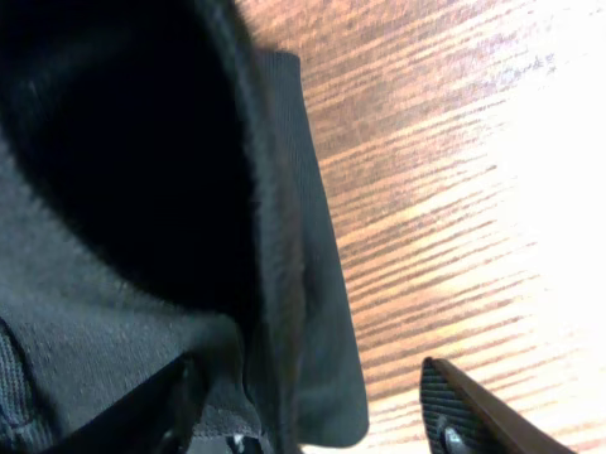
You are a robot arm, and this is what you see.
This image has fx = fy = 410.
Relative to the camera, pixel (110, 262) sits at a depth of thirteen centimetres.
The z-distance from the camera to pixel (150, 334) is fourteen centimetres.
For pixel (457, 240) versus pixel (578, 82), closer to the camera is pixel (578, 82).
